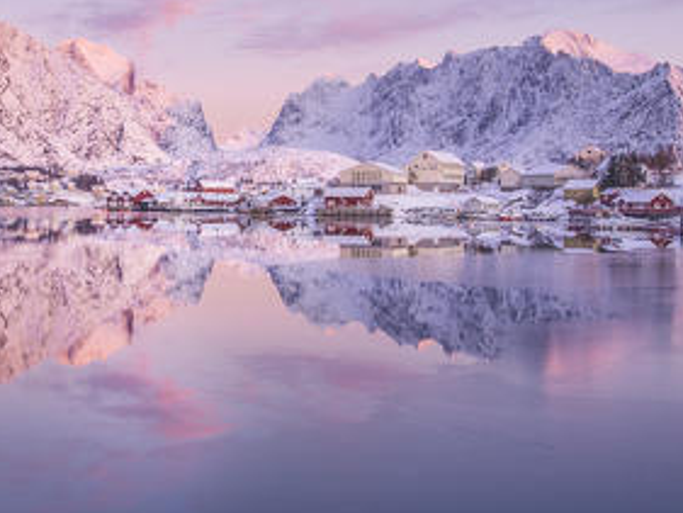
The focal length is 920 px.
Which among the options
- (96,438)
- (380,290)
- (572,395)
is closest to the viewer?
(96,438)

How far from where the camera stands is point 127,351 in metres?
21.4

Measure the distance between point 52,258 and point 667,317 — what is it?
98.0 ft

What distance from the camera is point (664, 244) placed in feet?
212

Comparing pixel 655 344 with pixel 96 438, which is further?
pixel 655 344

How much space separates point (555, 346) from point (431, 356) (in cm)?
330

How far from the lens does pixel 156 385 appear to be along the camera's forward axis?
58.7 feet

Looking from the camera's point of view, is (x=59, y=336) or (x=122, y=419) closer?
(x=122, y=419)

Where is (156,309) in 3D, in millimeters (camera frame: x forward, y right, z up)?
(28441, -5783, -1682)

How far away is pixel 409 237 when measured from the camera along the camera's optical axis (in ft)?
228

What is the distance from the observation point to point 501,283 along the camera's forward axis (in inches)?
1441

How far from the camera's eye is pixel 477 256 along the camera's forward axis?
1992 inches

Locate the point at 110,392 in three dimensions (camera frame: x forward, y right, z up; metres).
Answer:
(17.06, -4.33, -2.55)

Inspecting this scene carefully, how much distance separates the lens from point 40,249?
53279 mm

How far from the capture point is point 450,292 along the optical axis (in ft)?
109

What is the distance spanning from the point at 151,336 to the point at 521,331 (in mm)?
9521

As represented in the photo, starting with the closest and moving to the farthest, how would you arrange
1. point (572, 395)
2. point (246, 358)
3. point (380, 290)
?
point (572, 395)
point (246, 358)
point (380, 290)

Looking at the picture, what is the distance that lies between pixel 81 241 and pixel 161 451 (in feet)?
164

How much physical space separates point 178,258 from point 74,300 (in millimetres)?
18169

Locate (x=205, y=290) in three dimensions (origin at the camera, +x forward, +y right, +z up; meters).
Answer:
(33.92, -5.07, -1.27)

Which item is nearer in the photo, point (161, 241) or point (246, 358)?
point (246, 358)

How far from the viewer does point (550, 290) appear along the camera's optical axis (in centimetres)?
3436

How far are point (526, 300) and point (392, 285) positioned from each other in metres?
5.78
